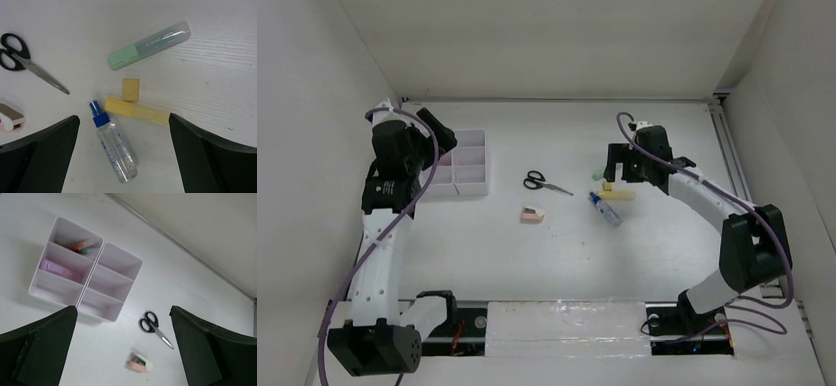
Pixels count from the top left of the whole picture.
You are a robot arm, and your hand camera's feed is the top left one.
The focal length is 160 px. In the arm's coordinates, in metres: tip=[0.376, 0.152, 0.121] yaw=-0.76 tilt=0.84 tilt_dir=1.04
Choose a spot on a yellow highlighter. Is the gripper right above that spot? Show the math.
Yellow highlighter: pixel (136, 112)
Going straight down, the gripper lands at: (139, 107)
Error right in the picture: about -0.004 m
Error up in the picture: about -0.007 m
Picture right, in the arm's axes = (cos(yaw), sin(yaw)) = (cos(-0.76), sin(-0.76)) = (0.725, -0.689)
Picture up, in the arm's axes = (-sin(yaw), cos(yaw)) = (0.689, 0.725)
Move = error right * picture right + error up * picture up = -0.004 * (0.725, -0.689) + (-0.007) * (0.689, 0.725) = (-0.008, -0.002) m
Target = tip + move = (0.376, 0.152) + (-0.008, -0.002) = (0.368, 0.150) m
Distance to move = sqrt((-0.008)^2 + (-0.002)^2) = 0.008 m
Lined up (within 0.02 m)? 0.008 < 0.02, so yes
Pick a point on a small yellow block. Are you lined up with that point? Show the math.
Small yellow block: pixel (131, 89)
Going straight down, the gripper lands at: (139, 107)
Error right in the picture: about -0.012 m
Error up in the picture: about 0.026 m
Picture right, in the arm's axes = (cos(yaw), sin(yaw)) = (cos(-0.76), sin(-0.76)) = (0.725, -0.689)
Picture up, in the arm's axes = (-sin(yaw), cos(yaw)) = (0.689, 0.725)
Move = error right * picture right + error up * picture up = -0.012 * (0.725, -0.689) + 0.026 * (0.689, 0.725) = (0.009, 0.027) m
Target = tip + move = (0.376, 0.152) + (0.009, 0.027) = (0.385, 0.179) m
Distance to move = sqrt(0.009^2 + 0.027^2) = 0.028 m
Lined up (within 0.02 m)? 0.028 >= 0.02, so no
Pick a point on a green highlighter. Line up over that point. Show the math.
Green highlighter: pixel (148, 45)
Going straight down, the gripper lands at: (139, 107)
Error right in the picture: about 0.014 m
Error up in the picture: about 0.085 m
Picture right, in the arm's axes = (cos(yaw), sin(yaw)) = (cos(-0.76), sin(-0.76)) = (0.725, -0.689)
Picture up, in the arm's axes = (-sin(yaw), cos(yaw)) = (0.689, 0.725)
Move = error right * picture right + error up * picture up = 0.014 * (0.725, -0.689) + 0.085 * (0.689, 0.725) = (0.069, 0.052) m
Target = tip + move = (0.376, 0.152) + (0.069, 0.052) = (0.445, 0.204) m
Distance to move = sqrt(0.069^2 + 0.052^2) = 0.086 m
Already lined up (within 0.02 m)? 0.086 >= 0.02, so no
